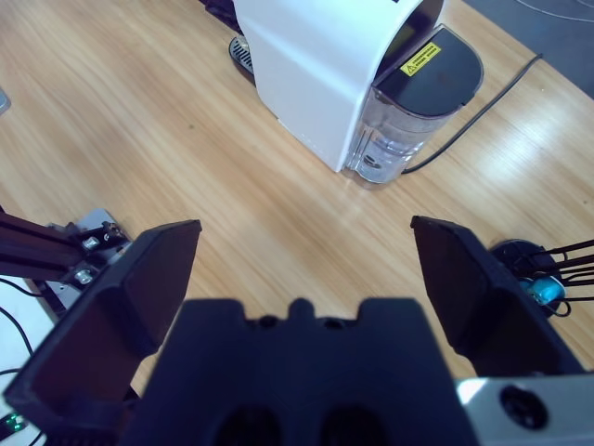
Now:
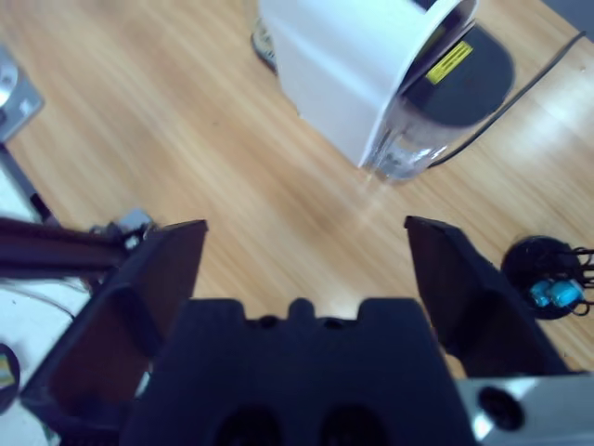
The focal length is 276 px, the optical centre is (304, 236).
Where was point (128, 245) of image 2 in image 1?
[86, 245]
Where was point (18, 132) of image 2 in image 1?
out of view
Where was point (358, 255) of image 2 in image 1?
[338, 260]
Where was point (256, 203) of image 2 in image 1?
[231, 207]
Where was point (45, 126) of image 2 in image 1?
[8, 127]
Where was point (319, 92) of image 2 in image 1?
[297, 93]
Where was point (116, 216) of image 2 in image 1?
[76, 216]
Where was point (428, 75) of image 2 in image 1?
[401, 70]
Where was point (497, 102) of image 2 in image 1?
[467, 97]
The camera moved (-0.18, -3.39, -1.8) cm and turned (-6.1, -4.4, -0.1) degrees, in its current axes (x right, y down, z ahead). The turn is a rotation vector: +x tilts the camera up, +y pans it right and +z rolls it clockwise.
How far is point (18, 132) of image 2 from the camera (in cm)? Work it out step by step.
Match in image 1: out of view, so can't triangulate
Depth ≈ 43.9 cm
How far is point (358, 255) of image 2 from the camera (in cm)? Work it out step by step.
Match in image 1: (338, 260)
Lens distortion: small
Without the rotation = (338, 260) rotated by (6.1, 4.4, 0.1) degrees = (360, 231)
Shift in y = 231 − 255 = -24 px
Pixels from centre = 231 − 236 = -5 px
Depth = (focal length × move down − pixels from centre × move ahead) / shift = (276 × (-3.39) − (-5) × (-1.8)) / (-24) = (-935.64 − 9) / (-24) = -944.64 / (-24) = 39.4 cm
